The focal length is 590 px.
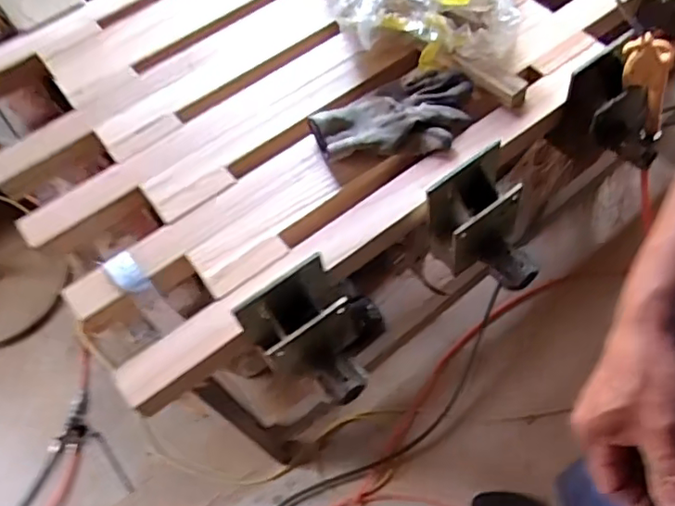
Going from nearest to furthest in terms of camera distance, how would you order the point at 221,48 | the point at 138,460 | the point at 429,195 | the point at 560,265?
the point at 429,195, the point at 221,48, the point at 138,460, the point at 560,265

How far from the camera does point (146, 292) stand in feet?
2.27

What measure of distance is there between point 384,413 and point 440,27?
91.2 cm

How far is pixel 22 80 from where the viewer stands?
92.2 centimetres

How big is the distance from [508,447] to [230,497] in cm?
63.8

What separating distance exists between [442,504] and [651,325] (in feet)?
3.26

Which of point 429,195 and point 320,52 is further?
point 320,52

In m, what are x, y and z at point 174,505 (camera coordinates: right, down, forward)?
(-0.362, 0.570, 1.329)

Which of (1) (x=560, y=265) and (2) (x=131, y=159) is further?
(1) (x=560, y=265)

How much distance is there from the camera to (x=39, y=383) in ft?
4.82

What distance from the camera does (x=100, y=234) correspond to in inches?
32.47

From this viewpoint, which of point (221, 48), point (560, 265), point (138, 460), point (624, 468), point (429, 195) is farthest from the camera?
point (560, 265)

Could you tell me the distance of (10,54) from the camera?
87.8cm

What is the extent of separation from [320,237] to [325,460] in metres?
0.80

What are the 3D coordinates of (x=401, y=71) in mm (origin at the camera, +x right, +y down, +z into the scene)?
(87, -240, 794)

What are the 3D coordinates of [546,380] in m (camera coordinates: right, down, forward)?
(0.499, 0.304, 1.348)

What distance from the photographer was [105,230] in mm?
820

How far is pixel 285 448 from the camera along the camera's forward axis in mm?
1333

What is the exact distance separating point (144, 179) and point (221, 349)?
0.25m

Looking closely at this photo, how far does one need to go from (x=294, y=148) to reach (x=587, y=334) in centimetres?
96.9

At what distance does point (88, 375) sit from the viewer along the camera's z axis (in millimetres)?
1469

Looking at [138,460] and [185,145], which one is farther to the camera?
[138,460]

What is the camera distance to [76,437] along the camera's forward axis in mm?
1421
